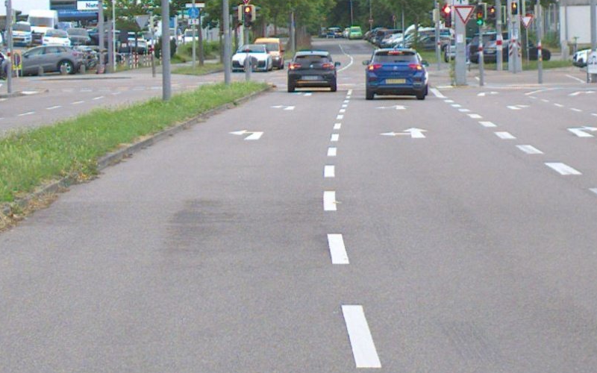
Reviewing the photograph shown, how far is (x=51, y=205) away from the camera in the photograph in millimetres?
23772

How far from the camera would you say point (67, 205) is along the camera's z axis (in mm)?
23815

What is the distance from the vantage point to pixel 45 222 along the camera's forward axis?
21.8m

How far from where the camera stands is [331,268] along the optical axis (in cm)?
1756

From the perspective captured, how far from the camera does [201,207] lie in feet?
78.1
